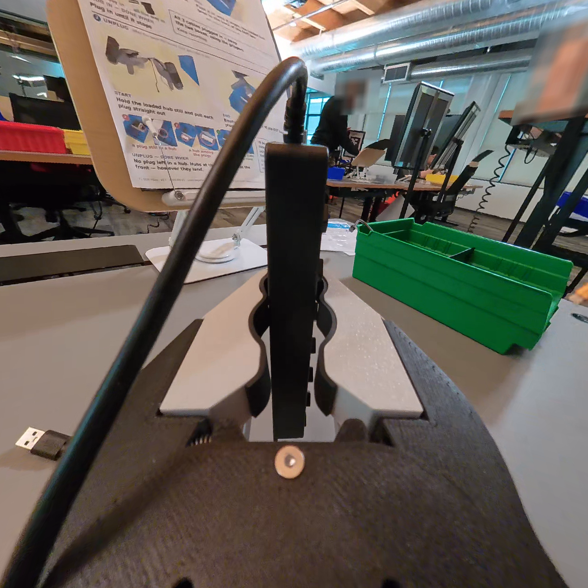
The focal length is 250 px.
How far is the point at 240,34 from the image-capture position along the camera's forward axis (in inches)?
15.28

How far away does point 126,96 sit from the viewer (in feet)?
0.94

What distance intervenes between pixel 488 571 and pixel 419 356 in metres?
0.05

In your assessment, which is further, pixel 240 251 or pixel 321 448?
pixel 240 251

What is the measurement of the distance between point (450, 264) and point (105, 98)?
1.545 feet

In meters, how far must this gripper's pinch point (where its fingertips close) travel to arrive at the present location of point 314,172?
0.08

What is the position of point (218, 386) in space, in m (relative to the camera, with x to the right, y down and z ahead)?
(-0.021, 0.026, 0.069)

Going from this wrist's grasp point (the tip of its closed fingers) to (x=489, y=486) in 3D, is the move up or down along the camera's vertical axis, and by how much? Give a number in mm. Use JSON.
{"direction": "down", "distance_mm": 54}

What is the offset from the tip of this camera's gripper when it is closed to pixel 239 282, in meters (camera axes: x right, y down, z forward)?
(-0.095, -0.005, 0.274)

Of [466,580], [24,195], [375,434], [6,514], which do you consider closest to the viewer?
[466,580]

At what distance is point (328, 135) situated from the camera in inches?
118.06

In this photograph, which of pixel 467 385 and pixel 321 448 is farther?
pixel 467 385

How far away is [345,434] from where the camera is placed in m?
0.06

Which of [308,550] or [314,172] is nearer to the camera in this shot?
[308,550]

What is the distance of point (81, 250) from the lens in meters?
0.46

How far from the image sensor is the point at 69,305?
1.062 ft

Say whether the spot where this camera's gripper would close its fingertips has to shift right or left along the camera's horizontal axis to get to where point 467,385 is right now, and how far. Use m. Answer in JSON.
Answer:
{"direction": "right", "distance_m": 0.199}

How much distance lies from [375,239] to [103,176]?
1.278ft

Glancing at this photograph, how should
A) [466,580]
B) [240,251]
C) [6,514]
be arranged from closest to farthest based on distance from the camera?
1. [466,580]
2. [6,514]
3. [240,251]

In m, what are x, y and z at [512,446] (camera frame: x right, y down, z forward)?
(0.198, 0.138, 0.223)

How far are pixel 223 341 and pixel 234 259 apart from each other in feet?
1.42

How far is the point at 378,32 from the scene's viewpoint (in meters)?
4.40

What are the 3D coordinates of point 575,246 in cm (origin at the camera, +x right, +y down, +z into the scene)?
(399.4, -67.2, 350.2)

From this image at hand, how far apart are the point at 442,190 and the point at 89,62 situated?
1704 millimetres

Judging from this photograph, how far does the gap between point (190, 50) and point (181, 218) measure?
22.1cm

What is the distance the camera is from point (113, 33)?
11.06 inches

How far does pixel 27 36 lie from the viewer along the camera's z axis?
448.6cm
